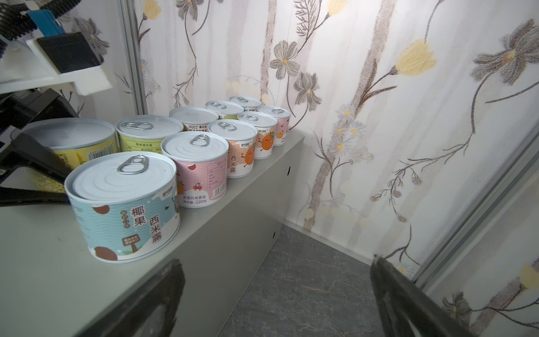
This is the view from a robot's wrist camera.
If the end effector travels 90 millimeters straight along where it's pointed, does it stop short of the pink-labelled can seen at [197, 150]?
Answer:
Yes
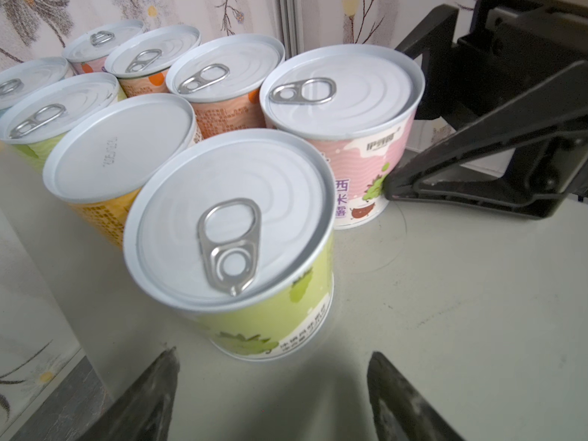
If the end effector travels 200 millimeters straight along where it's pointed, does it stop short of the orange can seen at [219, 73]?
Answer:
No
